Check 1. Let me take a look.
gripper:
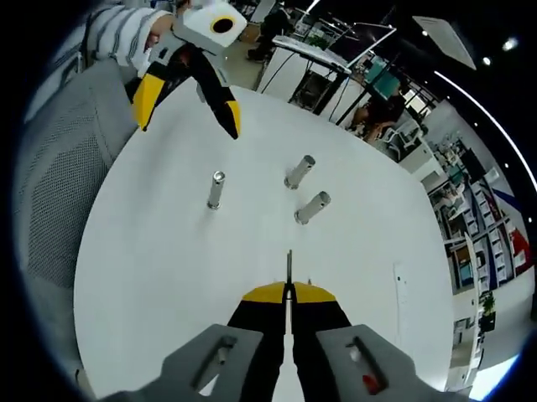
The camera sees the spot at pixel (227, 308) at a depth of 0.17 m.
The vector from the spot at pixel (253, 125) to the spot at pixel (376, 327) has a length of 0.47 m.
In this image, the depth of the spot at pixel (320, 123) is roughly 0.48 m.
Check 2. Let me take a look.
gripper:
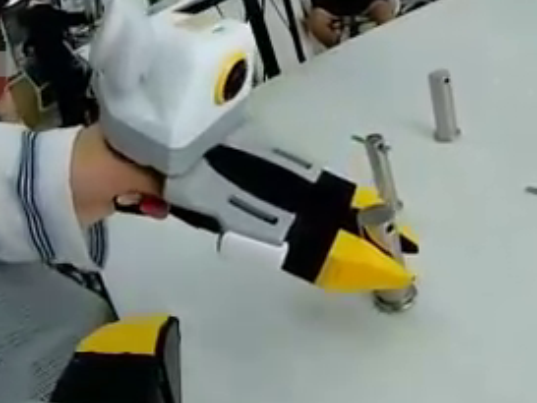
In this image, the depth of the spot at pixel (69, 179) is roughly 0.21 m.
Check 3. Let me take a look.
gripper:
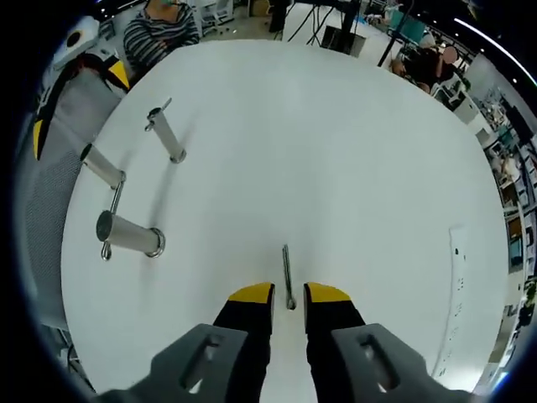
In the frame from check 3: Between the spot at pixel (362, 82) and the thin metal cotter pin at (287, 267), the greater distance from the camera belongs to the spot at pixel (362, 82).
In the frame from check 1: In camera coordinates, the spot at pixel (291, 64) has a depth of 1.38 m.
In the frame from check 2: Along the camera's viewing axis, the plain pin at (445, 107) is 0.33 m out.
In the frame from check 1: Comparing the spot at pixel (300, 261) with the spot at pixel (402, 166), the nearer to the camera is the spot at pixel (300, 261).
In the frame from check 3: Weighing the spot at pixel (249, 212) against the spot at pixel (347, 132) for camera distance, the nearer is the spot at pixel (249, 212).
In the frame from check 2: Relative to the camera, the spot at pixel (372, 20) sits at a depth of 2.15 m.
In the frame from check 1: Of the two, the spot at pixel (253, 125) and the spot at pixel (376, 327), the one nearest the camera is the spot at pixel (376, 327).
